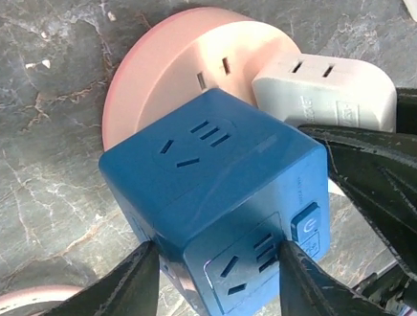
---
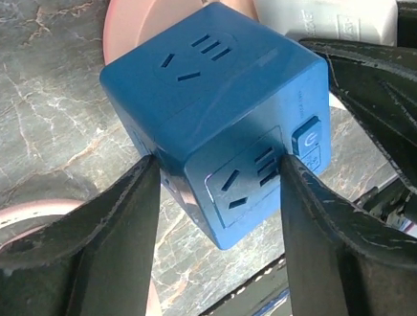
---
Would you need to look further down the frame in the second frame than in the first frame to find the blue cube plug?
no
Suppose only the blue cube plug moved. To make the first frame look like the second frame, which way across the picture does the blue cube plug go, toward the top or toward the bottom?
toward the top
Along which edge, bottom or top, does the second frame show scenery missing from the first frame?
bottom
